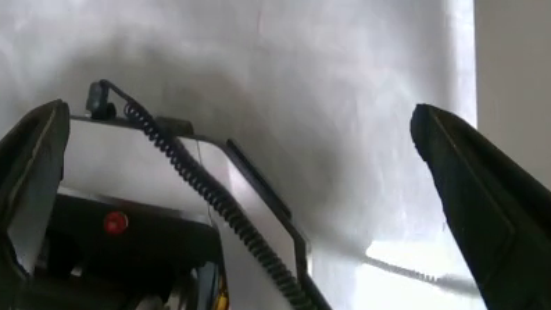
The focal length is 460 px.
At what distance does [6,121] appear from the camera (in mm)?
805

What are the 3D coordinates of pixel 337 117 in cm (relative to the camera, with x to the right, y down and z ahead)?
(9.7, -6.1, 75.2)

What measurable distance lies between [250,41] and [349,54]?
161 millimetres

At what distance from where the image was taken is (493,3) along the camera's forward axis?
0.555 metres

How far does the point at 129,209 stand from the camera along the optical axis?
1.776 ft

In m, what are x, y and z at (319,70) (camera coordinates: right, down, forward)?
(0.069, -0.138, 0.746)

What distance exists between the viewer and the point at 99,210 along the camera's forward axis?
545 millimetres

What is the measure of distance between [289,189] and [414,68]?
27.5 centimetres

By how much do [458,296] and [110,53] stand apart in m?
0.708

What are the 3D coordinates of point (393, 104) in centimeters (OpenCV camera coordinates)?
(18.1, -8.0, 74.3)

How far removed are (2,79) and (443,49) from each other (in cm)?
78.5

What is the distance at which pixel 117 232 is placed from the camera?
0.545 metres

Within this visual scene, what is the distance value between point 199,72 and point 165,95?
2.80 inches

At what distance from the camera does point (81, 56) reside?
30.72 inches

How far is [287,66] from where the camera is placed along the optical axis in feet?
2.459

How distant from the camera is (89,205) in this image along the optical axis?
54.6 cm

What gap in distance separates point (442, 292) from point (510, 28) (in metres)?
0.432

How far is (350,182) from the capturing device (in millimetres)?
766
